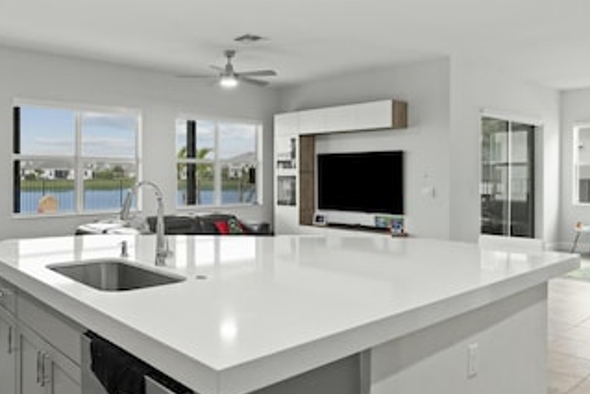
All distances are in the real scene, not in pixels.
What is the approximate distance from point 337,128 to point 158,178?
2.58 meters

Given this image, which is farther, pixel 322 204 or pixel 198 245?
pixel 322 204

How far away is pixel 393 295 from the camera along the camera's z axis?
5.56 feet

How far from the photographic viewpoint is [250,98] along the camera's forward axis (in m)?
8.10

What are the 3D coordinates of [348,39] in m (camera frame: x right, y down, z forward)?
(0.55, -1.68, 5.55)

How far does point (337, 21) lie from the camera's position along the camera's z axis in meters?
4.88

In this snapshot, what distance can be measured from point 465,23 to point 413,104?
1831mm

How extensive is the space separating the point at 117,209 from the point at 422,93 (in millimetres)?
4177

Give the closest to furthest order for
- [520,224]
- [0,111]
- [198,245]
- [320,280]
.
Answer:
[320,280], [198,245], [0,111], [520,224]

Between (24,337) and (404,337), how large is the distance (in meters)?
1.48

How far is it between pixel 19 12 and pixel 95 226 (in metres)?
2.21

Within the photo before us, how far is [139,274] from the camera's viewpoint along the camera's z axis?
2.24 m

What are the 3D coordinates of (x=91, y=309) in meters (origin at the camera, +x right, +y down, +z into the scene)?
(-0.59, 0.32, 1.45)

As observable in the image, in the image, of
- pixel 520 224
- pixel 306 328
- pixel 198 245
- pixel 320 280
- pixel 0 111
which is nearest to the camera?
pixel 306 328

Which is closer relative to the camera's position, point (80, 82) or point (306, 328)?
point (306, 328)

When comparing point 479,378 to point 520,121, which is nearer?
point 479,378

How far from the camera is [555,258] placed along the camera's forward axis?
2.43 meters

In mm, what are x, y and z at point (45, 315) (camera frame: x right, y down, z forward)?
(-929, 437, 1858)

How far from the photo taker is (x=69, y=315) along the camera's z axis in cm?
158

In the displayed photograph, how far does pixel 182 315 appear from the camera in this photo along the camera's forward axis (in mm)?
1407

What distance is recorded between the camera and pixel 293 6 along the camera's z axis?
4402 millimetres

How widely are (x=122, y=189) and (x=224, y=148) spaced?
1853 mm

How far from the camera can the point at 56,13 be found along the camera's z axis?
4.37 meters
